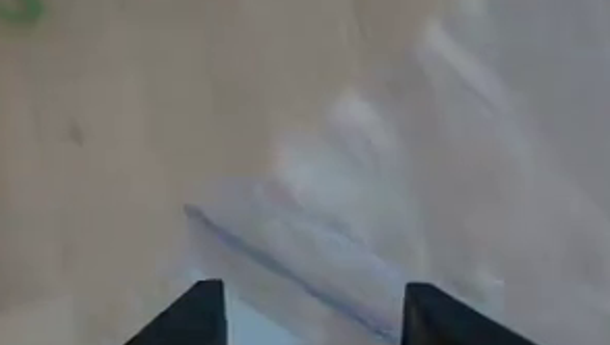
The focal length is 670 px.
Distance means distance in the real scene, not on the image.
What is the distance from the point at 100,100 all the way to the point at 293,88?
7.4 cm

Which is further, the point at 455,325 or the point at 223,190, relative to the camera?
the point at 223,190

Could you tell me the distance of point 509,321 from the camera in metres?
0.229

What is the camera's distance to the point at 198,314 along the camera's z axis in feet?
0.289

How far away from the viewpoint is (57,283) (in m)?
0.233

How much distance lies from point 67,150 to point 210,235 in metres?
0.064

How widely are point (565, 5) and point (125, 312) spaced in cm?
19.6

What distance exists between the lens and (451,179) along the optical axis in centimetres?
24.2

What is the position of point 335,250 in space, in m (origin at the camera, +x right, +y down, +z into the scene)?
(0.010, 0.027, 0.236)

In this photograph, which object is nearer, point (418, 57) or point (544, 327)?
point (544, 327)

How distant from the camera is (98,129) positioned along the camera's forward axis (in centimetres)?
24.9

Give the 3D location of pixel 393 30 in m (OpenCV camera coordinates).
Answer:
(0.033, -0.053, 0.258)

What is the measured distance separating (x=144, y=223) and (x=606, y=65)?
0.580 ft

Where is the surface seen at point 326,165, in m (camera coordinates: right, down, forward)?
(0.007, -0.002, 0.244)

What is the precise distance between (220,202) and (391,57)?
0.083 metres

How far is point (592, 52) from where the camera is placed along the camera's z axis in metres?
0.254

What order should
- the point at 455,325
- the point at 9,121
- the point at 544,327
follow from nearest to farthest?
the point at 455,325 < the point at 544,327 < the point at 9,121

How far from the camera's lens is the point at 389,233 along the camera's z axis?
0.237 m

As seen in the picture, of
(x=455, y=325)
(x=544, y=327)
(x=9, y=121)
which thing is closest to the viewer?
(x=455, y=325)

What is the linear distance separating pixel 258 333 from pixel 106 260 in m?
0.060

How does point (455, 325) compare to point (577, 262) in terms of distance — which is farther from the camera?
point (577, 262)

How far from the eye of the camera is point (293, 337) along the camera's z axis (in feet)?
0.748

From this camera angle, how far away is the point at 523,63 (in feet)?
0.833
